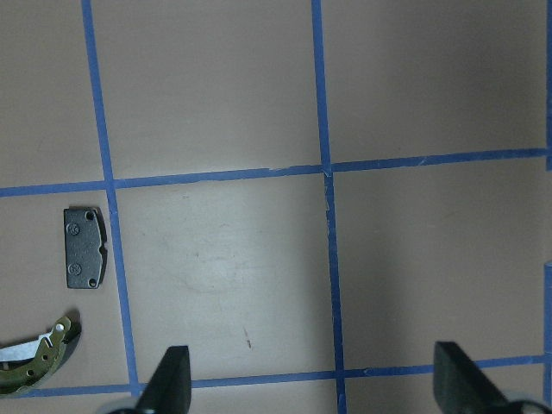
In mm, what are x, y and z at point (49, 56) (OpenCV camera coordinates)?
(-244, -162, 425)

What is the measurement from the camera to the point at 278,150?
43.4 cm

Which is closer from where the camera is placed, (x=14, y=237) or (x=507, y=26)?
(x=507, y=26)

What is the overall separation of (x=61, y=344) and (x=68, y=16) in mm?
350

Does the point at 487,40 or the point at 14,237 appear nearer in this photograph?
the point at 487,40

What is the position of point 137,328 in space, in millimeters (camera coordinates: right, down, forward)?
(-162, 138, 460)

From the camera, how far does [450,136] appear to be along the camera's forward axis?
43.0 cm

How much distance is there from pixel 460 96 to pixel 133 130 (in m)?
0.352

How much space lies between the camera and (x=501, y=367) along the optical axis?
0.461 m

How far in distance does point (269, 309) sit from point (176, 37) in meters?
0.312

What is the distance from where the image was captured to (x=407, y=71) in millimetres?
423

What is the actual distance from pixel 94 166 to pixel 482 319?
46.7 centimetres

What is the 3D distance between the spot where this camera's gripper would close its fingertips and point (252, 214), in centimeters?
29.0

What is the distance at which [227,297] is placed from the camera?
0.454 m

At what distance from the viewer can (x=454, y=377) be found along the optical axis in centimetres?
12.7

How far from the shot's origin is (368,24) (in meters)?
0.417

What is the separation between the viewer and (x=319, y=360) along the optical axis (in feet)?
1.517

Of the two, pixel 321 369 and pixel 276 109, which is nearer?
pixel 276 109

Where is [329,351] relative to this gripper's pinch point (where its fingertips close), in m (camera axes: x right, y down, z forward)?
(0.047, 0.107, 0.301)

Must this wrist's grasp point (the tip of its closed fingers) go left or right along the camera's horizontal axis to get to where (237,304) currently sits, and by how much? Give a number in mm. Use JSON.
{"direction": "left", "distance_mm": 59}

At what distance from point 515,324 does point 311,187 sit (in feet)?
0.922

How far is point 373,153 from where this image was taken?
1.421 feet

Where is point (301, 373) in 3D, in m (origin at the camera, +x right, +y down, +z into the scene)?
(0.027, 0.192, 0.464)

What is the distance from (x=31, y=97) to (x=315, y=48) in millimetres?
309

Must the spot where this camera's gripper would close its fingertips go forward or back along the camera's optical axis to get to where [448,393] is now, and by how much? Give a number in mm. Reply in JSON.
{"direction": "back", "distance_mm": 27}
